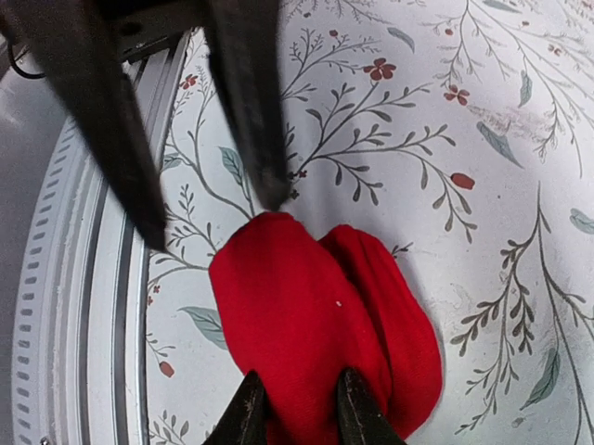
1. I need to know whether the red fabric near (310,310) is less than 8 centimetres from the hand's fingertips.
yes
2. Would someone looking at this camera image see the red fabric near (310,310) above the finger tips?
yes
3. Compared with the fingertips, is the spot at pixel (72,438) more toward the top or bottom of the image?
bottom
